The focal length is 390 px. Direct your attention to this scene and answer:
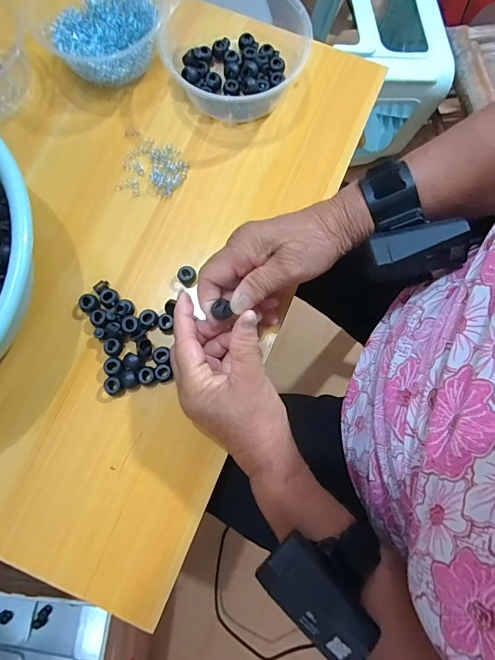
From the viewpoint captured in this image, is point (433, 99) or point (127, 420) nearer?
point (127, 420)

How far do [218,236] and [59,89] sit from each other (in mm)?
238

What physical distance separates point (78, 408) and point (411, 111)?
88.9cm

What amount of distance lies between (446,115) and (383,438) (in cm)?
99.6

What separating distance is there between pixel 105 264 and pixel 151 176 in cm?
10.2

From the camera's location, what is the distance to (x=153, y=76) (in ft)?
1.374

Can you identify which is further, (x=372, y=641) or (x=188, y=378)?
(x=188, y=378)

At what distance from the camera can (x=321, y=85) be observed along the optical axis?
0.430 meters

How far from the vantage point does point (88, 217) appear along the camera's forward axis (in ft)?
1.306

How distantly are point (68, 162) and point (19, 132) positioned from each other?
6.5cm

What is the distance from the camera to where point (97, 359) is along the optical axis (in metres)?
0.369

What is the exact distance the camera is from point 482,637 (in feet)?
0.551

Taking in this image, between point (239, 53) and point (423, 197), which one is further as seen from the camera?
point (239, 53)

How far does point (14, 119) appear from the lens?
0.415m

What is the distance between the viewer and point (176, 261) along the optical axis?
1.280 feet

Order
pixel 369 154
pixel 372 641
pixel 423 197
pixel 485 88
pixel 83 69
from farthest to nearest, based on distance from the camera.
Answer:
pixel 369 154, pixel 485 88, pixel 83 69, pixel 423 197, pixel 372 641

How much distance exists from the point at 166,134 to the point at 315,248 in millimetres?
228

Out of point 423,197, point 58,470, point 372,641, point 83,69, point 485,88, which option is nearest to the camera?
point 372,641

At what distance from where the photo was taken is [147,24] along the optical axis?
0.399m

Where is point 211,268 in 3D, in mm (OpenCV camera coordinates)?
(-29, -49, 316)

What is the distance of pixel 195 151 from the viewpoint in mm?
410

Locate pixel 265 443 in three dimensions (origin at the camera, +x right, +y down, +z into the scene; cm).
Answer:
(1.3, 8.3, 28.8)

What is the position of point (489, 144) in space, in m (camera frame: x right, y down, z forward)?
(0.167, -0.127, 0.271)
